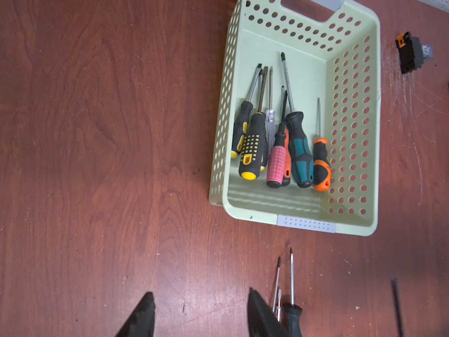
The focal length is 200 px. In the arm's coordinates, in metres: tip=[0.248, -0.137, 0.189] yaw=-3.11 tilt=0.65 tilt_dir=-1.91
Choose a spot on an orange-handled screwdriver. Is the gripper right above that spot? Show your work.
Orange-handled screwdriver: pixel (321, 180)
Where the gripper would land: (168, 240)
Gap right in the picture ≈ 0.229 m
Gap up in the picture ≈ 0.078 m
Picture right, in the arm's axes = (cos(yaw), sin(yaw)) = (cos(-3.11), sin(-3.11)) = (-1.000, -0.032)
Picture up, in the arm's axes = (-sin(yaw), cos(yaw)) = (0.032, -1.000)
Move = gap right * picture right + gap up * picture up = 0.229 * (-1.000, -0.032) + 0.078 * (0.032, -1.000) = (-0.227, -0.085) m
Goal = tip + move = (0.248, -0.137) + (-0.227, -0.085) = (0.021, -0.222) m
Distance to move = sqrt((-0.227)^2 + (-0.085)^2) = 0.242 m
Lined up (within 0.02 m)? 0.242 >= 0.02, so no
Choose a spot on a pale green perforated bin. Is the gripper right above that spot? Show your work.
Pale green perforated bin: pixel (331, 50)
Where the gripper would land: (168, 240)
Gap right in the picture ≈ 0.273 m
Gap up in the picture ≈ 0.296 m
Picture right, in the arm's axes = (cos(yaw), sin(yaw)) = (cos(-3.11), sin(-3.11)) = (-1.000, -0.032)
Picture up, in the arm's axes = (-sin(yaw), cos(yaw)) = (0.032, -1.000)
Move = gap right * picture right + gap up * picture up = 0.273 * (-1.000, -0.032) + 0.296 * (0.032, -1.000) = (-0.264, -0.305) m
Goal = tip + move = (0.248, -0.137) + (-0.264, -0.305) = (-0.016, -0.442) m
Distance to move = sqrt((-0.264)^2 + (-0.305)^2) = 0.403 m
Lined up (within 0.02 m)? 0.403 >= 0.02, so no
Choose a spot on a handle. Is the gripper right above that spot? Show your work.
Handle: pixel (253, 153)
Where the gripper would land: (168, 240)
Gap right in the picture ≈ 0.105 m
Gap up in the picture ≈ 0.107 m
Picture right, in the arm's axes = (cos(yaw), sin(yaw)) = (cos(-3.11), sin(-3.11)) = (-1.000, -0.032)
Picture up, in the arm's axes = (-sin(yaw), cos(yaw)) = (0.032, -1.000)
Move = gap right * picture right + gap up * picture up = 0.105 * (-1.000, -0.032) + 0.107 * (0.032, -1.000) = (-0.102, -0.110) m
Goal = tip + move = (0.248, -0.137) + (-0.102, -0.110) = (0.146, -0.247) m
Distance to move = sqrt((-0.102)^2 + (-0.110)^2) = 0.150 m
Lined up (within 0.02 m)? 0.150 >= 0.02, so no
